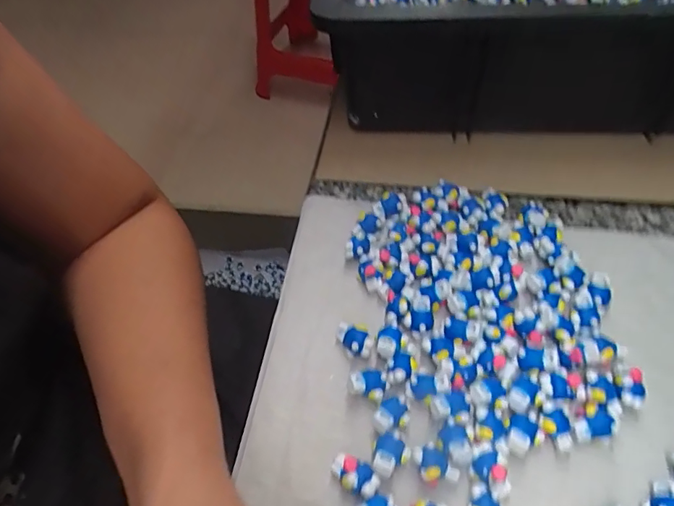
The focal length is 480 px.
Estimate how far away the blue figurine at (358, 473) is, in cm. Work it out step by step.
Edge pixels: (332, 463), (379, 487)
Physical size ~ 2.3 cm
Apparent size = sqrt((379 - 332)**2 + (487 - 463)**2) = 53 px
Depth = focal length * physical size / apparent size = 480 * 2.3 / 53 = 20.8 cm
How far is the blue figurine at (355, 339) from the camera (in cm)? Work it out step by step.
Edge pixels: (338, 341), (372, 341)
Physical size ~ 1.8 cm
Apparent size = 372 - 338 = 34 px
Depth = focal length * physical size / apparent size = 480 * 1.8 / 34 = 25.4 cm
